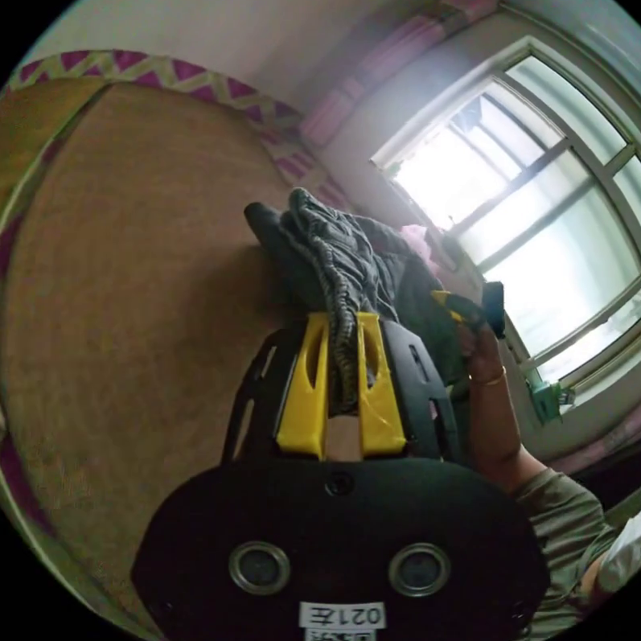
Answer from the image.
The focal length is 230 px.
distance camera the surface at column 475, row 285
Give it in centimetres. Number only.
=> 106.7
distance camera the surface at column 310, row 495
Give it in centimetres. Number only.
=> 4.6
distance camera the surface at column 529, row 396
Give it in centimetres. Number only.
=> 87.3
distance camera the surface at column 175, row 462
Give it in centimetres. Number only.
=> 23.5
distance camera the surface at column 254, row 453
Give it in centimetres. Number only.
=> 6.2
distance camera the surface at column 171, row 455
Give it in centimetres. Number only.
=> 23.6
